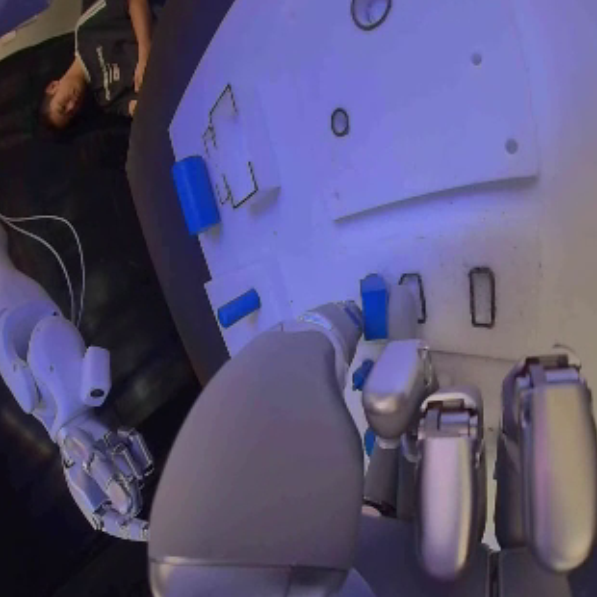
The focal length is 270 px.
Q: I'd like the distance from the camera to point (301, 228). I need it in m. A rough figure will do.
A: About 0.18 m
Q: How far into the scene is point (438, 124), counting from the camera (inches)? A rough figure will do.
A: About 4 in
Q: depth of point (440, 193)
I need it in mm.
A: About 109 mm
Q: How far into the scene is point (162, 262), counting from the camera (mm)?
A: About 474 mm
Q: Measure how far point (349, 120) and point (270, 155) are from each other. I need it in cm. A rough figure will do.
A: About 7 cm
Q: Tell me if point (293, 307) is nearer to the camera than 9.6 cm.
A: No
